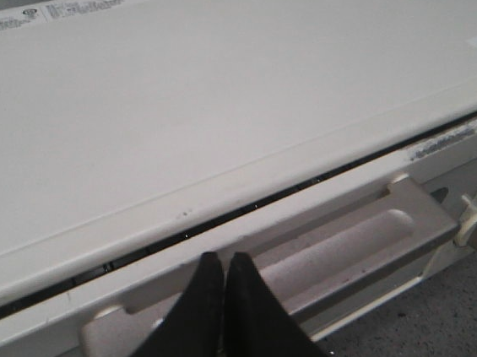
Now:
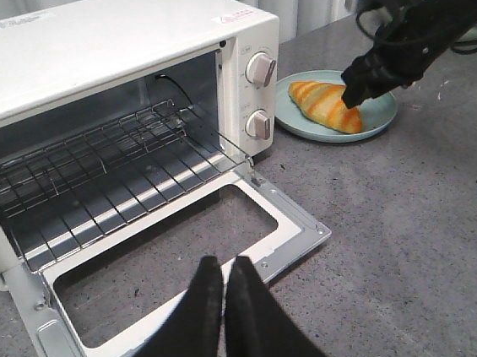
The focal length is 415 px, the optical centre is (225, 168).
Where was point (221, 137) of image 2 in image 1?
hidden
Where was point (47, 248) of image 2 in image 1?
out of view
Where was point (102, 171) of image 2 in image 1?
hidden
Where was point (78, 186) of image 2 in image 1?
hidden
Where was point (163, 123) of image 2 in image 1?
hidden
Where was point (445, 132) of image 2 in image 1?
out of view
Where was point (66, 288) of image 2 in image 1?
out of view
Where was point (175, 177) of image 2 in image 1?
hidden
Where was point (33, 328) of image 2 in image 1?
out of view
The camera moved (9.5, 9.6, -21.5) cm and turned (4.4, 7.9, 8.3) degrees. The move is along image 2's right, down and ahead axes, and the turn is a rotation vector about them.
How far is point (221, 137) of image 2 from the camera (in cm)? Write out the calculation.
Same point in image 1: hidden, so can't triangulate
Depth by eye ≈ 51.0 cm
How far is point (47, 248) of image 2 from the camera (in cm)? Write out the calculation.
Same point in image 1: out of view, so can't triangulate
Depth by eye ≈ 41.7 cm
